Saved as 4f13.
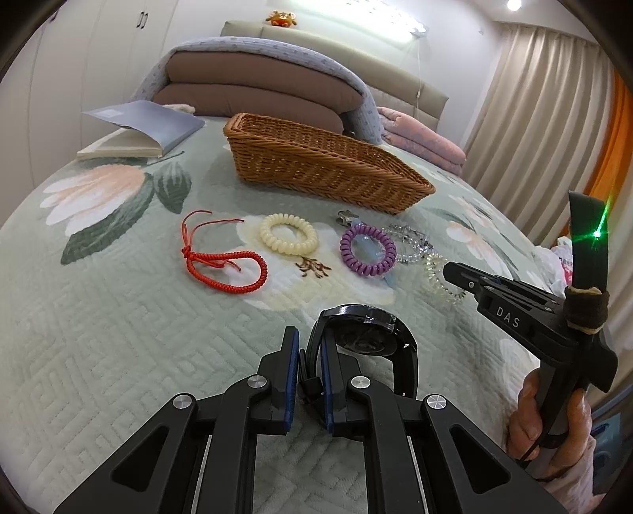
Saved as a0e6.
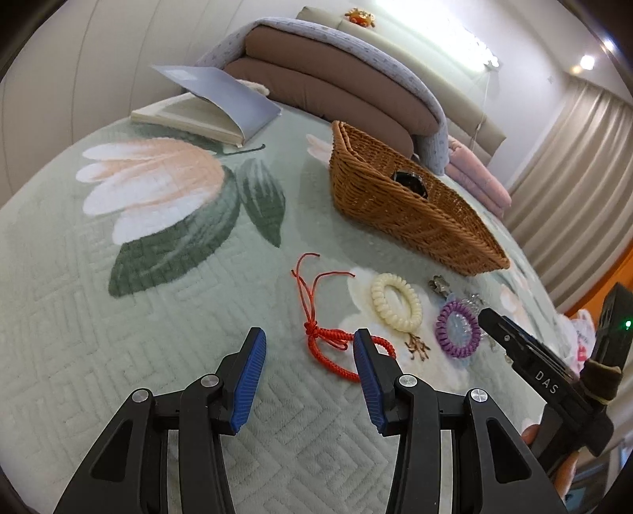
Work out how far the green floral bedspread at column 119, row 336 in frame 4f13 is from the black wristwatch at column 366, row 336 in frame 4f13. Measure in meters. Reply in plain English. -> ~0.14 meters
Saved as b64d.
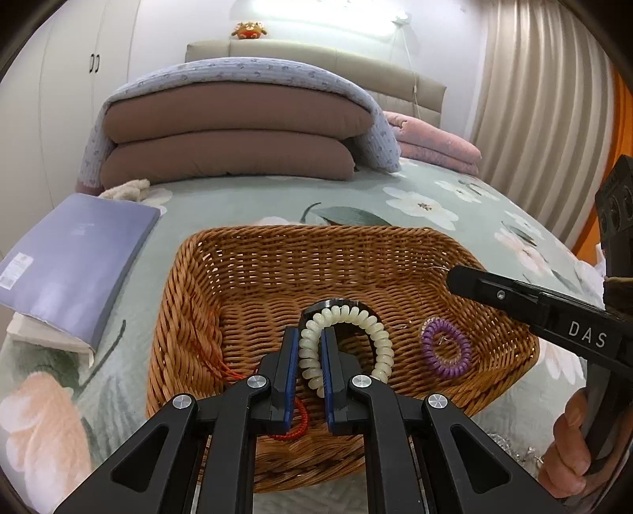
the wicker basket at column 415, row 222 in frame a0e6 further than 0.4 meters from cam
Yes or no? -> no
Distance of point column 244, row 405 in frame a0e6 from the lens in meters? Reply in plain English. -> Depth: 0.08 meters.
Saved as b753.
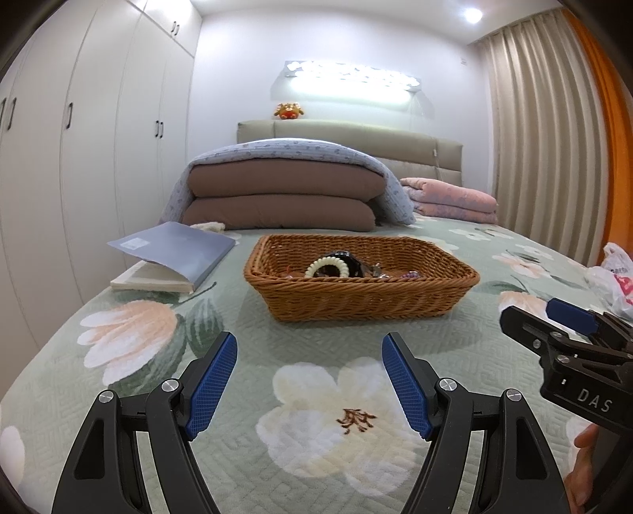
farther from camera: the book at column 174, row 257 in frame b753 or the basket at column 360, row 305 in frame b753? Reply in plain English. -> the book
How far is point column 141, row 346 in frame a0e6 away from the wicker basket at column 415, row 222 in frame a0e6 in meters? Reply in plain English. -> Around 0.25 meters.
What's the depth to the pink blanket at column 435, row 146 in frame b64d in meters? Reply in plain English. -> The camera is 1.04 meters from the pink blanket at column 435, row 146 in frame b64d.
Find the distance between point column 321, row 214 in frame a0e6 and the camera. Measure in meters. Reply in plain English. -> 0.23 meters.
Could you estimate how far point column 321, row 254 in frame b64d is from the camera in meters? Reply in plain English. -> It's 0.23 meters away.
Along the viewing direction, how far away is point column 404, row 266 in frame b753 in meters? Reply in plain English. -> Maybe 0.41 meters.
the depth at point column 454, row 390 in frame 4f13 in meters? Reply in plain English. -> About 0.14 meters from the camera.
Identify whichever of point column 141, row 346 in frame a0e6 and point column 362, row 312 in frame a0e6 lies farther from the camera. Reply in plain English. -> Point column 362, row 312 in frame a0e6.
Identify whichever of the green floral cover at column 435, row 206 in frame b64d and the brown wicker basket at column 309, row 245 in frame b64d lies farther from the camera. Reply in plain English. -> I'd go with the green floral cover.
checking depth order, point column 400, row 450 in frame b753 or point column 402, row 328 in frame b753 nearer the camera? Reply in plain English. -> Point column 400, row 450 in frame b753, it seems.
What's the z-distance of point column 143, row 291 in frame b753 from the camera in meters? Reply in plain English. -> I'd say 0.32 meters.
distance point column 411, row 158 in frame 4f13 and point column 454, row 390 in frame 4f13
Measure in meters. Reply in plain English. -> ~1.16 meters
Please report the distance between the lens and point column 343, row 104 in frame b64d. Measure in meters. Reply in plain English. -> It's 0.47 meters away.
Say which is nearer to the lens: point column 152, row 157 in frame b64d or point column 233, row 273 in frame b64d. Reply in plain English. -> Pretty sure it's point column 233, row 273 in frame b64d.
